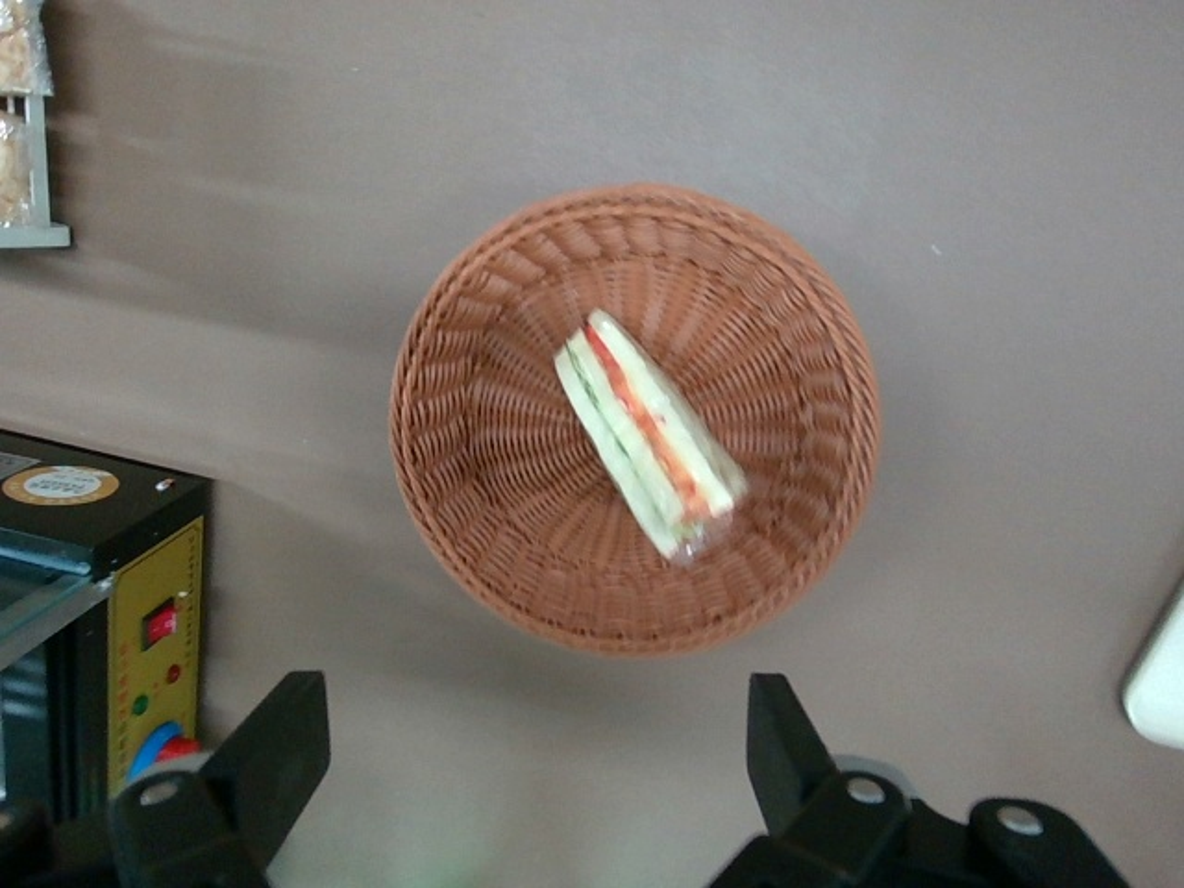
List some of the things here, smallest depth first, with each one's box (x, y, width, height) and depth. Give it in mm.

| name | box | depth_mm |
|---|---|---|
| wrapped sandwich | [555, 311, 192, 251] | 368 |
| black and yellow machine | [0, 431, 209, 390] | 411 |
| gray rack | [0, 96, 70, 152] | 446 |
| brown wicker basket | [390, 185, 489, 470] | 487 |

